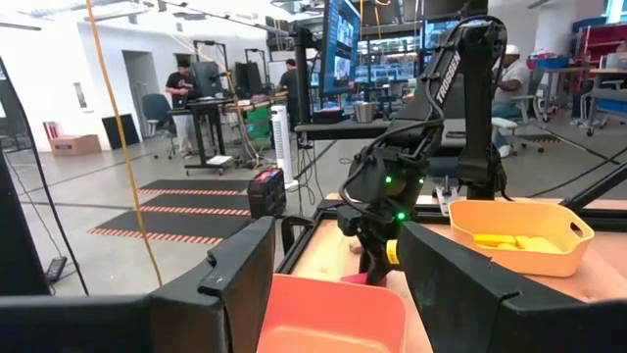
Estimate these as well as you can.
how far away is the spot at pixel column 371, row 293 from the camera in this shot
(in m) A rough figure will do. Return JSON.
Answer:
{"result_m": 0.40}
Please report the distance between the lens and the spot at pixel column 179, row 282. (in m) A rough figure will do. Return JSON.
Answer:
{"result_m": 0.06}
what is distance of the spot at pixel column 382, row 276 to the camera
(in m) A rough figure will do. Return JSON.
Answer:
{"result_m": 0.50}
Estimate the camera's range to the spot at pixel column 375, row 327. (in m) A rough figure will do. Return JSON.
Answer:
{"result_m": 0.41}
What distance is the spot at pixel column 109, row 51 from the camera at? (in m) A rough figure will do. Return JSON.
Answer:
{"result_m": 5.34}
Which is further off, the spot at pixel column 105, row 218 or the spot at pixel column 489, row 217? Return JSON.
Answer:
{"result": "spot at pixel column 105, row 218"}
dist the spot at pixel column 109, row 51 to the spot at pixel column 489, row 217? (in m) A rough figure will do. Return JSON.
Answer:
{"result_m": 6.49}
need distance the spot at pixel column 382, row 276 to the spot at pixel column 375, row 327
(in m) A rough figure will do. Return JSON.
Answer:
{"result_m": 0.11}
